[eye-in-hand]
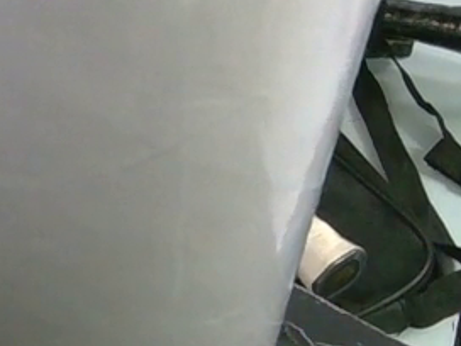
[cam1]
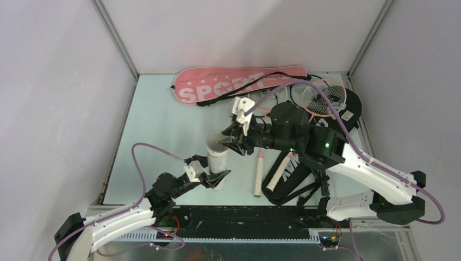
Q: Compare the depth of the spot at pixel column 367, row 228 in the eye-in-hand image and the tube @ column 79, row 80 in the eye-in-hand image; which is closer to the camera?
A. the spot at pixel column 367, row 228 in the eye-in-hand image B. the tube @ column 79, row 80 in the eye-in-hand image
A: B. the tube @ column 79, row 80 in the eye-in-hand image
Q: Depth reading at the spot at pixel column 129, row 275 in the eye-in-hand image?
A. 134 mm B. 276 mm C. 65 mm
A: C. 65 mm
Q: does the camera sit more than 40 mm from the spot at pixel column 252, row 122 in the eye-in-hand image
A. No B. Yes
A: B. Yes
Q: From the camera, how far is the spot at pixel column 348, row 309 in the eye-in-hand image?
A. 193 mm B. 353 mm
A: B. 353 mm
